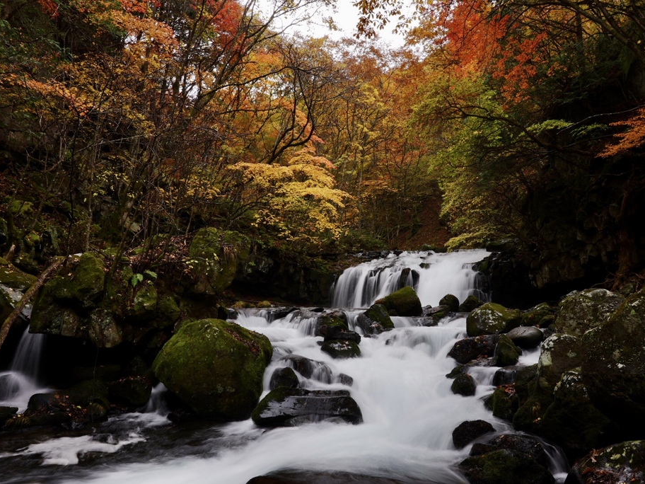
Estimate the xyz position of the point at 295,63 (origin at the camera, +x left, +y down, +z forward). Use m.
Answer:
(0.92, -6.07, 13.39)

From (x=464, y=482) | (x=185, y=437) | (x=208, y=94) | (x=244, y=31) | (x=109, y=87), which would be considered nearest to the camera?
(x=464, y=482)

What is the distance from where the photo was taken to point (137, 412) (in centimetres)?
671

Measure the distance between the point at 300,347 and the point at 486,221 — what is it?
30.2 feet

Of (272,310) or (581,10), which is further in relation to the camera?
(272,310)

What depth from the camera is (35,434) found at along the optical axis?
565 cm

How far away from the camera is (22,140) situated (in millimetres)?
12511

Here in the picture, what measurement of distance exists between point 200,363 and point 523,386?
5088mm

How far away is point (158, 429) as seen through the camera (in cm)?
622

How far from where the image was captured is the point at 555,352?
5.34 metres

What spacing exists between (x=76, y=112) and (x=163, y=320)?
482 centimetres

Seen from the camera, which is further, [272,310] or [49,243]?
[272,310]

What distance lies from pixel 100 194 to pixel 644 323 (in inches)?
560

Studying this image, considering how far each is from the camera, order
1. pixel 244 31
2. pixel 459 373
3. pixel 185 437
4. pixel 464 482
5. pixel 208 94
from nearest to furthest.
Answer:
pixel 464 482
pixel 185 437
pixel 459 373
pixel 208 94
pixel 244 31

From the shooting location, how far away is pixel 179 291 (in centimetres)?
871

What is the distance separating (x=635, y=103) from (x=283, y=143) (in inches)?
470

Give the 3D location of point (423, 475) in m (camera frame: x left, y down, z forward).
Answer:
(-1.28, 2.95, 4.95)

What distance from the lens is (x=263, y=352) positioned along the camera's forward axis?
24.9 feet

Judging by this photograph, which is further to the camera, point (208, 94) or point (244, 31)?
point (244, 31)

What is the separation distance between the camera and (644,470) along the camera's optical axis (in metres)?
3.20

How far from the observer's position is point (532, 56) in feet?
34.1

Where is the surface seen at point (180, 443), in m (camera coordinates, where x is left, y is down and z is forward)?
(2.08, 2.96, 5.83)

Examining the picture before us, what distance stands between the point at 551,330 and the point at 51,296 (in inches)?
387
